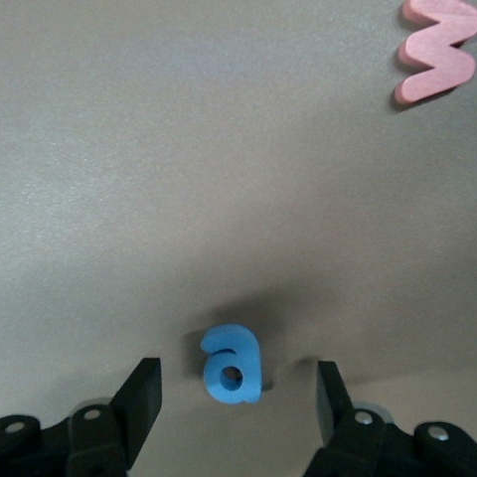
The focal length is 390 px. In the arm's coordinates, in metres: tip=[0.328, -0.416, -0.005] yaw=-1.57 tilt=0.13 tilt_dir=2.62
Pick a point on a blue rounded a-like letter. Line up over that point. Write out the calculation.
Blue rounded a-like letter: pixel (234, 363)
Spot straight below the gripper: (238, 388)
Offset right in the picture ~ -0.001 m
Offset up in the picture ~ 0.014 m
Picture right, in the arm's axes = (cos(yaw), sin(yaw)) = (cos(-1.57), sin(-1.57)) = (0.001, -1.000)
Picture up, in the arm's axes = (-sin(yaw), cos(yaw)) = (1.000, 0.001)
Move = offset right * picture right + offset up * picture up = -0.001 * (0.001, -1.000) + 0.014 * (1.000, 0.001) = (0.014, 0.001) m
New position = tip + move = (0.328, -0.416) + (0.014, 0.001) = (0.342, -0.415) m
Distance to move = sqrt(0.014**2 + 0.001**2) = 0.014 m
Lined up to begin with (within 0.02 m)? 0.014 < 0.02, so yes
